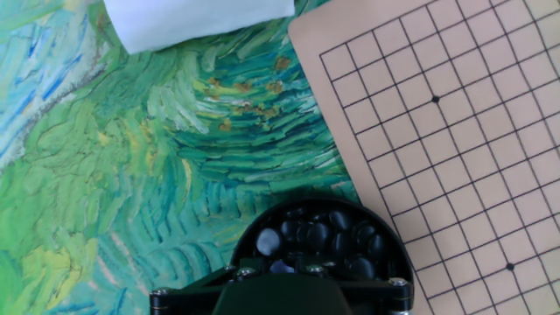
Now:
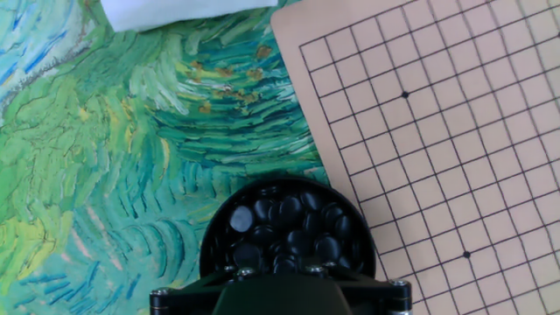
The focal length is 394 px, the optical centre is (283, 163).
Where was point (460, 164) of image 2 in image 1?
[499, 170]
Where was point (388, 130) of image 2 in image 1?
[419, 138]
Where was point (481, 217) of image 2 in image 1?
[524, 226]
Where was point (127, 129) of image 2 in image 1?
[147, 152]
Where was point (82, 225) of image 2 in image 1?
[107, 251]
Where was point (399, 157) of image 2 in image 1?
[432, 166]
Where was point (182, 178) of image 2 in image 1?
[205, 199]
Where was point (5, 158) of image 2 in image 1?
[28, 187]
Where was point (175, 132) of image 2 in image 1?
[196, 152]
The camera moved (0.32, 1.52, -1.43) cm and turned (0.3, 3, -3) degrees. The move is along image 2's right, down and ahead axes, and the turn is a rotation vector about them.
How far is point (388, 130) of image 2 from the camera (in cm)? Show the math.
Same point in image 1: (419, 138)
Lens distortion: small
Without the rotation = (419, 138) rotated by (-0.3, -3, 3) degrees = (397, 147)
Parallax in y = 147 - 130 = 17 px
Pixels from centre = 147 - 163 = -16 px
Depth = (focal length * move down - pixels from centre * move ahead) / parallax = (394 * 1.52 - (-16) * (-1.43)) / 17 = (598.88 - 22.88) / 17 = 576 / 17 = 33.9 cm
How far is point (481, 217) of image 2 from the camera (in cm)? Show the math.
Same point in image 1: (524, 226)
Lens distortion: small
Without the rotation = (524, 226) rotated by (-0.3, -3, 3) degrees = (493, 238)
Parallax in y = 238 - 217 = 21 px
Pixels from centre = 238 - 163 = 75 px
Depth = (focal length * move down - pixels from centre * move ahead) / parallax = (394 * 1.52 - 75 * (-1.43)) / 21 = (598.88 - (-107.25)) / 21 = 706.13 / 21 = 33.6 cm
